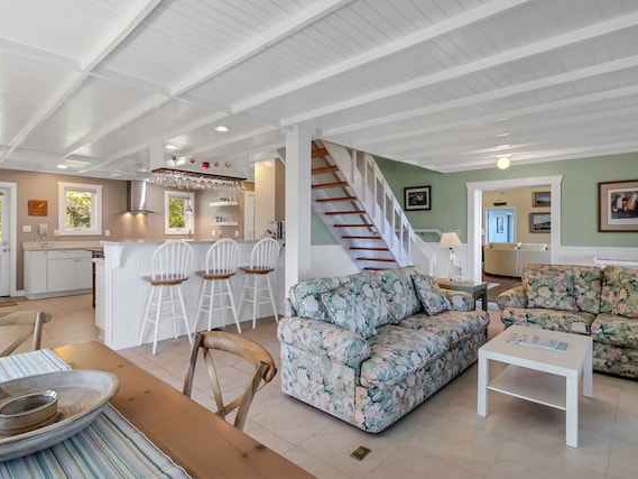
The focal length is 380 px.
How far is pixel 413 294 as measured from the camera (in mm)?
3619

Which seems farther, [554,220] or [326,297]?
[554,220]

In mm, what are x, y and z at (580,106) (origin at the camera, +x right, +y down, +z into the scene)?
(2455, -1254, 3599)

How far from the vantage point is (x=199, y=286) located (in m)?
4.56

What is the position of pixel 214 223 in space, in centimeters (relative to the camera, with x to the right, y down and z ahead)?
(-233, -35, 846)

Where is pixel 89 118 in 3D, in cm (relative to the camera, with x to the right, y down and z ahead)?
(-246, -129, 404)

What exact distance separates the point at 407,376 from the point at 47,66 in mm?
3444

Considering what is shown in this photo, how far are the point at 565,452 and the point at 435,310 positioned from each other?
1.53 metres

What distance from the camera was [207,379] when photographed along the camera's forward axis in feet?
10.1

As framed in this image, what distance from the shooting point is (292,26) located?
220 cm

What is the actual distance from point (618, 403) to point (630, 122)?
305 centimetres

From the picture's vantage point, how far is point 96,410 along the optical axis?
0.84 metres

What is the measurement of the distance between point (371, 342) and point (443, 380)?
0.69 meters

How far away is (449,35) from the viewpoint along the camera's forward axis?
2.33 m

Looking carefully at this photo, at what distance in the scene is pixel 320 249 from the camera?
568cm

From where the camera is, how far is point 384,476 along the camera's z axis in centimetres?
192

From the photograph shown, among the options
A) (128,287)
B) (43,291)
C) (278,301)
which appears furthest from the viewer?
(43,291)

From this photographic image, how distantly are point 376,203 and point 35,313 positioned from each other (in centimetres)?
467

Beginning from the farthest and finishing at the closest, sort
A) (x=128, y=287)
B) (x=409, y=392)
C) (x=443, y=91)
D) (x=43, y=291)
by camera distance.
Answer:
(x=43, y=291) > (x=128, y=287) > (x=443, y=91) > (x=409, y=392)

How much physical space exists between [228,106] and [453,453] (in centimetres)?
326

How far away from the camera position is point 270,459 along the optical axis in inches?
31.8

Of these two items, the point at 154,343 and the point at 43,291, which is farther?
the point at 43,291

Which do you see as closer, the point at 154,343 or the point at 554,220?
the point at 154,343
